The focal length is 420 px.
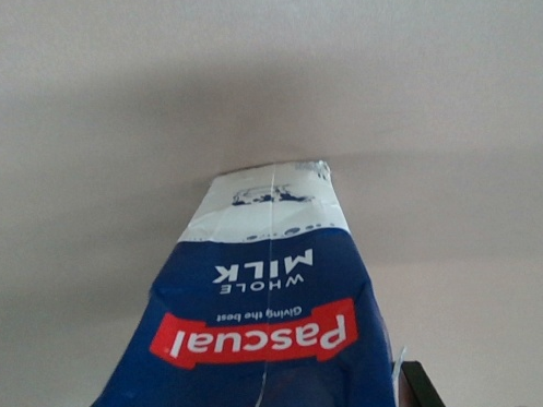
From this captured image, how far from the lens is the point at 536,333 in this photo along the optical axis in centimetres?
29.9

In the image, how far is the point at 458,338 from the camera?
11.90 inches

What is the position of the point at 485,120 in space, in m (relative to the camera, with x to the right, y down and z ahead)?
(0.126, -0.049, 0.241)

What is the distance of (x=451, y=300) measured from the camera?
29.0 centimetres

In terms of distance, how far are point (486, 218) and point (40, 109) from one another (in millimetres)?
277

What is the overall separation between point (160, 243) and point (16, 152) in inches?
3.82

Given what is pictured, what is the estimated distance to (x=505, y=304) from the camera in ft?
0.951

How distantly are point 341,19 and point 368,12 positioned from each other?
0.015 metres

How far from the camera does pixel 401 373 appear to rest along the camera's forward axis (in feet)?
0.451

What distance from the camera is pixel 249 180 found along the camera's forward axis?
240 mm

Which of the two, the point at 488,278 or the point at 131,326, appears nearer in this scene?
the point at 488,278

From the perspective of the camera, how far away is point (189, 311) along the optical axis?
0.131m

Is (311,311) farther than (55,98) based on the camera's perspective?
No

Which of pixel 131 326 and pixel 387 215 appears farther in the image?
pixel 131 326

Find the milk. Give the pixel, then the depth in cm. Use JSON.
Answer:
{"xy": [261, 323], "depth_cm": 12.1}

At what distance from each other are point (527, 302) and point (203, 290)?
25.9 cm

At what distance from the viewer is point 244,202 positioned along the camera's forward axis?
210mm

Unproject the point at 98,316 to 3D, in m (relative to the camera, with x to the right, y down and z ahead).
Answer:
(-0.120, 0.079, 0.301)
